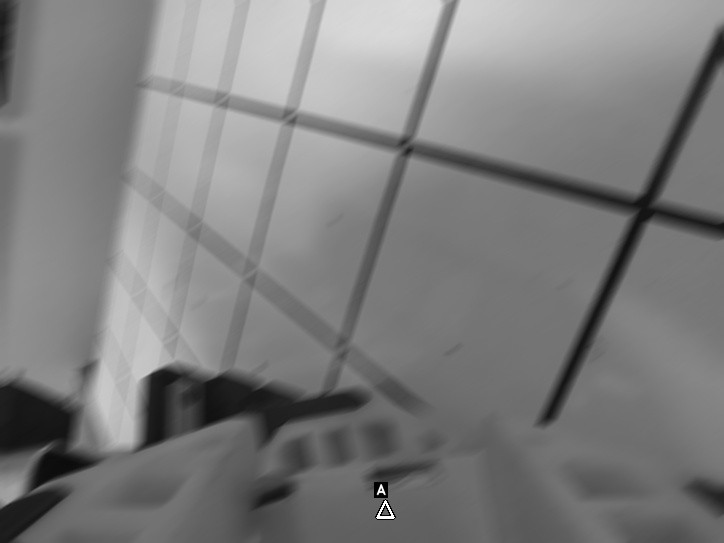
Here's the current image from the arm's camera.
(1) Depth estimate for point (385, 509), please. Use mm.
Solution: 87 millimetres
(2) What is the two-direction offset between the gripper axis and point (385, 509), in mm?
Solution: Right: 3 millimetres, then down: 7 millimetres
